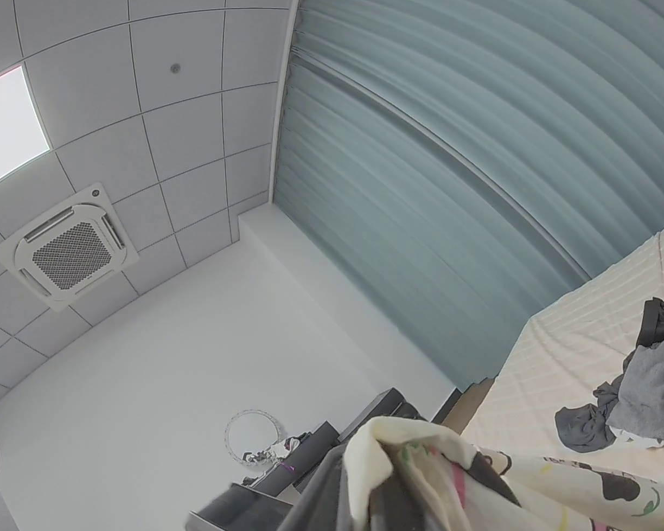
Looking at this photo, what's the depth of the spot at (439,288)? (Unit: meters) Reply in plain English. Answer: The range from the camera to the spot at (439,288) is 2.032 m.
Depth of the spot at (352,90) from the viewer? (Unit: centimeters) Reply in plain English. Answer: The spot at (352,90) sits 177.4 cm from the camera.
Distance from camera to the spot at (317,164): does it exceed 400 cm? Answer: No.
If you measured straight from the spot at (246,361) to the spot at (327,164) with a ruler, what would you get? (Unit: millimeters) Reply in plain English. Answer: The direct distance between the spot at (246,361) and the spot at (327,164) works out to 1935 mm.
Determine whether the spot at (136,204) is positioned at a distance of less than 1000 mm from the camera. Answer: No.
